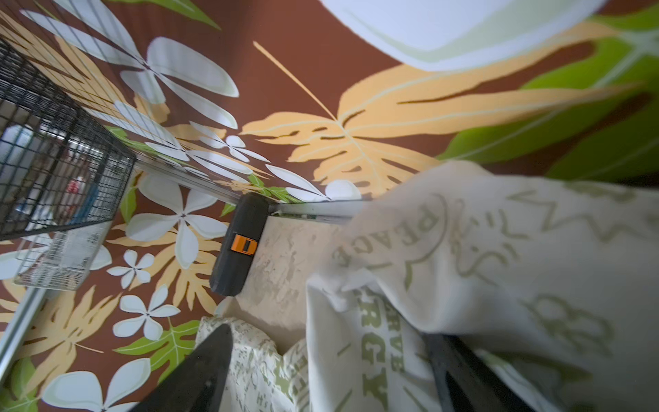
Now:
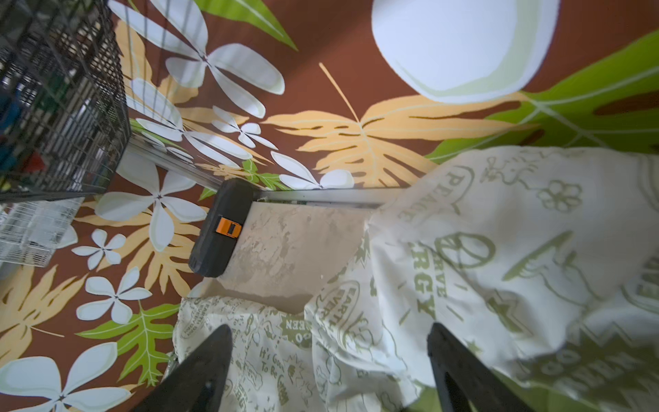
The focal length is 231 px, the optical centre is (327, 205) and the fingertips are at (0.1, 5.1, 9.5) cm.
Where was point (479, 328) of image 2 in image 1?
out of view
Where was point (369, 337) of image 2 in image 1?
out of view
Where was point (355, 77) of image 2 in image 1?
[307, 54]
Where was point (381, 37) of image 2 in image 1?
out of view
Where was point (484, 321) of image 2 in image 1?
out of view
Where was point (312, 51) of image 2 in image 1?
[235, 26]
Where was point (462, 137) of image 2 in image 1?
[487, 125]
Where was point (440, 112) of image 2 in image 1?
[442, 88]
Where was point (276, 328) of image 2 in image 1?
[270, 374]
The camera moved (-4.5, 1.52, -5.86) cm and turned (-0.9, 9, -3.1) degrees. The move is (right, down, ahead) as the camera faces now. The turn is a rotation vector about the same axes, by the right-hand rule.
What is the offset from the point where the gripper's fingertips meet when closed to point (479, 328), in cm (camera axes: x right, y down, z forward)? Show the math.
In image 1: out of view, so can't triangulate
Estimated depth ~ 11.5 cm
Right of the camera ~ 7.5 cm
Down from the camera ~ 5.7 cm
Offset = (right, down, depth) - fingertips = (7.5, 5.7, 11.5) - (0.1, 5.1, 9.5) = (7.4, 0.6, 2.0) cm
Between the fingers? no
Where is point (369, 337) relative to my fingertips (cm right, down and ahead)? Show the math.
In image 1: out of view, so can't triangulate
Estimated depth ~ 16.2 cm
Right of the camera ~ 2.9 cm
Down from the camera ~ 8.6 cm
Offset = (right, down, depth) - fingertips = (2.9, 8.6, 16.2) - (0.1, 5.1, 9.5) = (2.8, 3.5, 6.7) cm
Between the fingers? no
